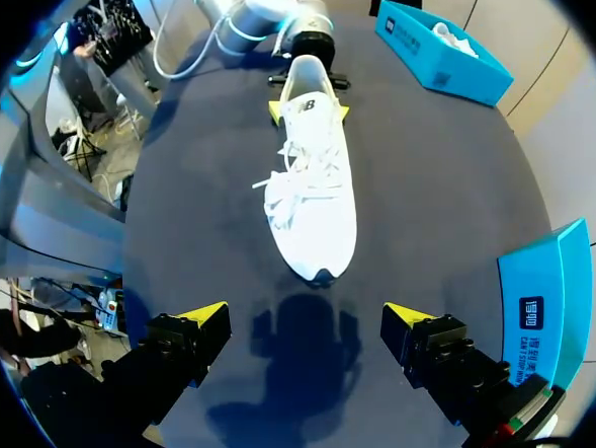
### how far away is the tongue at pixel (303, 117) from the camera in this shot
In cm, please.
Estimated at 21.7 centimetres.

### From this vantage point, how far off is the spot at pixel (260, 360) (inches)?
It's roughly 9.0 inches from the lens.

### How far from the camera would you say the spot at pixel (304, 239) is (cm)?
Estimated at 21.0 centimetres.

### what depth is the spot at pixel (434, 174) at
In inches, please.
11.6 inches from the camera.

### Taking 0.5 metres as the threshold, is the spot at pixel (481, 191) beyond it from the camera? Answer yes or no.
No.

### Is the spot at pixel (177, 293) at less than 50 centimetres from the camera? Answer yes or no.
Yes.

